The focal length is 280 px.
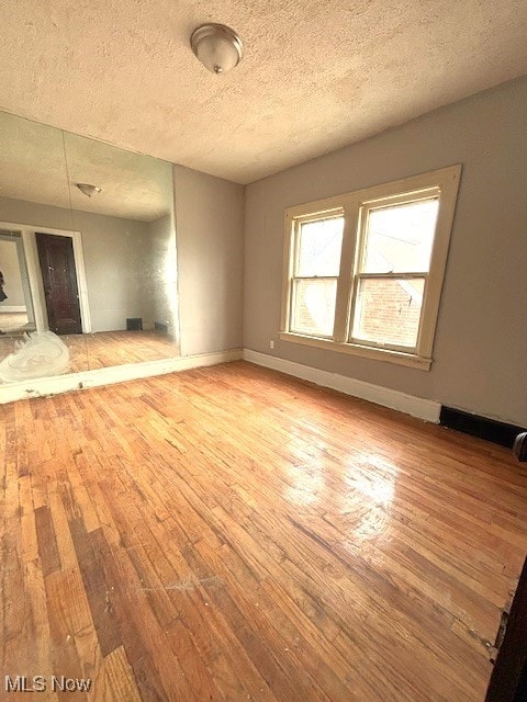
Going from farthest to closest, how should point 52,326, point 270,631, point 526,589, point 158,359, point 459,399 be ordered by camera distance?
1. point 158,359
2. point 52,326
3. point 459,399
4. point 270,631
5. point 526,589

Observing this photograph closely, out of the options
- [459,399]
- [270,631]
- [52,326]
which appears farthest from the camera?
[52,326]

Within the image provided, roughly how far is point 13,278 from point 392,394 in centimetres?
401

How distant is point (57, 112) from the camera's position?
2.43 meters

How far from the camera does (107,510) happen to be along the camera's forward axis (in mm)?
1479

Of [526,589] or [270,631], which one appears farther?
[270,631]

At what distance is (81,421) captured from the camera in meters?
2.44

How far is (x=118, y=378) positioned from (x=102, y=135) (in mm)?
2632

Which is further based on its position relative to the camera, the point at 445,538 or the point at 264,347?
the point at 264,347

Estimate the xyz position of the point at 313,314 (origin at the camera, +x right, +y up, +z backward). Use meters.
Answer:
(0.65, 0.48, -3.61)

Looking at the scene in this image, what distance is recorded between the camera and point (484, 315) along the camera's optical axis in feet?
7.31

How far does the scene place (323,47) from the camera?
5.72ft

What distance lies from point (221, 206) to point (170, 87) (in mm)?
1921

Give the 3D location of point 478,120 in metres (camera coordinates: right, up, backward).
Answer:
(1.64, 1.77, -2.12)

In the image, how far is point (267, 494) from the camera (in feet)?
5.33

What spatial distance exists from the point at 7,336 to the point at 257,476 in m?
2.94

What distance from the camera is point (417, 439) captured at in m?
2.27

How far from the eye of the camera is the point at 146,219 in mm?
3484

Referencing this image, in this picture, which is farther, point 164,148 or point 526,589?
point 164,148

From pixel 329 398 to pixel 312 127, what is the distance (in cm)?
270

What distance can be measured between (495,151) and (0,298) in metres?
4.54

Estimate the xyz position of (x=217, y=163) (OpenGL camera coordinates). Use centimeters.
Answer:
(-57, 234, -346)

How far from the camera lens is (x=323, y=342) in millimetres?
3414
